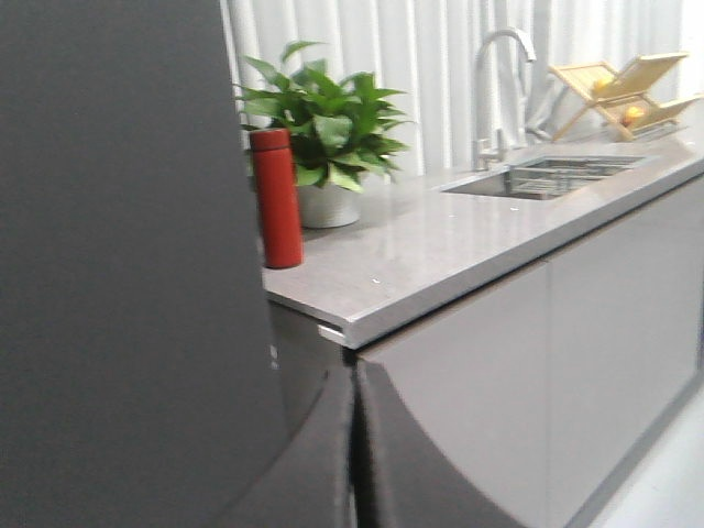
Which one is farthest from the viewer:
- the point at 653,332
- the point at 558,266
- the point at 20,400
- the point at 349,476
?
the point at 653,332

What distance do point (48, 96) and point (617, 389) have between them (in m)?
1.34

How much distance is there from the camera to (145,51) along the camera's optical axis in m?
0.46

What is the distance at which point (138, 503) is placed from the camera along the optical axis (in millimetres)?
511

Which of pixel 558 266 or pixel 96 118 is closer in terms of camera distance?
pixel 96 118

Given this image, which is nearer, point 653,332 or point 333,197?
point 333,197

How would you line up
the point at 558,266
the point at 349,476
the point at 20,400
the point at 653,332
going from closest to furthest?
the point at 349,476 → the point at 20,400 → the point at 558,266 → the point at 653,332

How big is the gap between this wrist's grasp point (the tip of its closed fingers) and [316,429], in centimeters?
3.4

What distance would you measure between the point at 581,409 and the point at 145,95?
43.87 inches

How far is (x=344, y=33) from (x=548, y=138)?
1.04m

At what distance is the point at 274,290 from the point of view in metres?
0.82

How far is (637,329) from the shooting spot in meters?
1.35

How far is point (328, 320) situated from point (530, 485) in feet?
2.17

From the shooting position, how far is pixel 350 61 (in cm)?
141.8

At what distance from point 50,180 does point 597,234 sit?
102.4 centimetres

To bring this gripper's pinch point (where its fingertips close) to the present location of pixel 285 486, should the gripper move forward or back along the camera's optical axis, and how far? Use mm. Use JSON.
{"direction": "back", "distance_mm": 48}

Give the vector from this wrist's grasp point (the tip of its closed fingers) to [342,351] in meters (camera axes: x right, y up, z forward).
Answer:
(-0.019, -0.101, 0.604)

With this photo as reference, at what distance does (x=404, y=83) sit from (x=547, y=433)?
99.6cm

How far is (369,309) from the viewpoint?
70.8 centimetres

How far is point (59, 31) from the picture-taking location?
41.5cm

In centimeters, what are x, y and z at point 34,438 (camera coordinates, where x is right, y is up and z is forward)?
(-26.3, -15.2, 44.3)

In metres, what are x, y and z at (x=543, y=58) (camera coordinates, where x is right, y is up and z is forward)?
(0.687, 0.710, 1.987)

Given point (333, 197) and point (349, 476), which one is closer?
point (349, 476)

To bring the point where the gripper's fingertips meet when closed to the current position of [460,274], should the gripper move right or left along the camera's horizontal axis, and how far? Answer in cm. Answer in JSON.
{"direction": "right", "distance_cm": 15.9}

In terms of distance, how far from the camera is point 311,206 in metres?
1.15

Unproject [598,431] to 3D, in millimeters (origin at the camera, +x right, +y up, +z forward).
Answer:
(576, -425, 1290)

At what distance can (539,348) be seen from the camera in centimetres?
103.1
